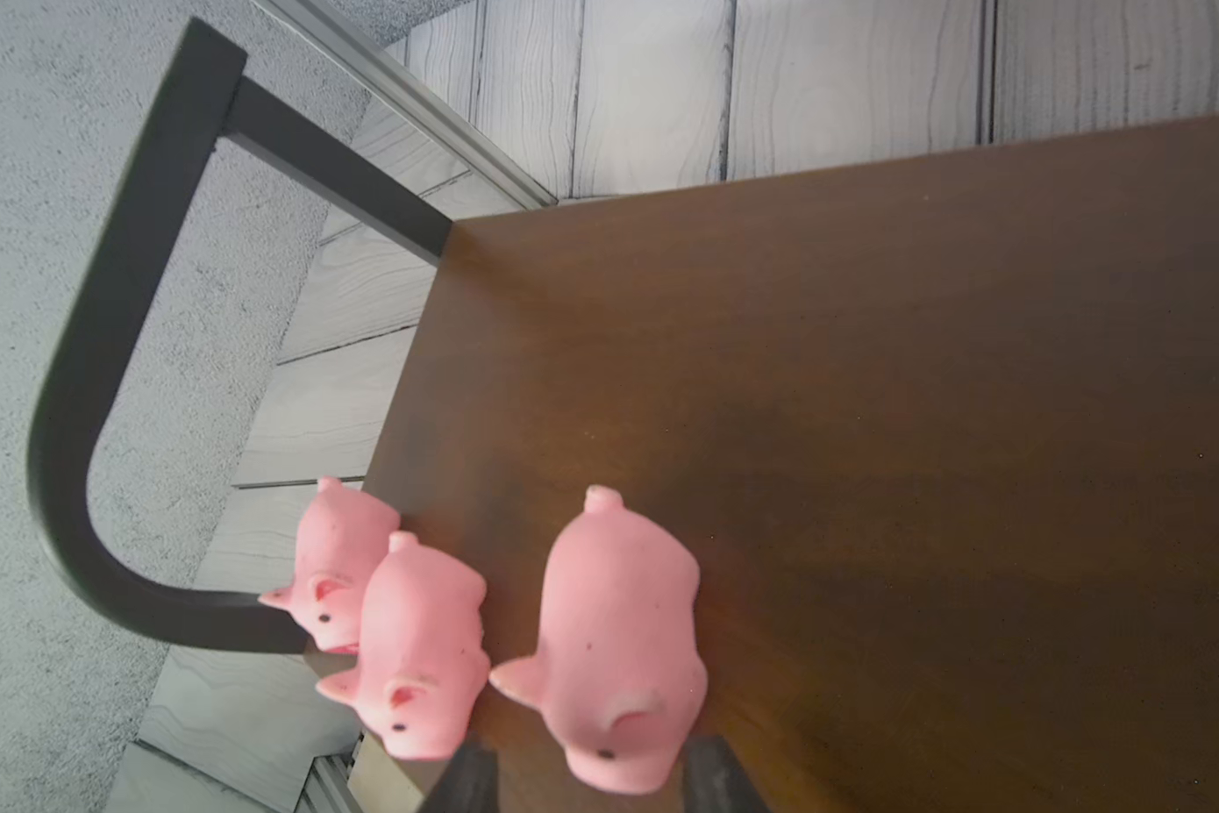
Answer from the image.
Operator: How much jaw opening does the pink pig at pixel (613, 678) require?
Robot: 3.3 cm
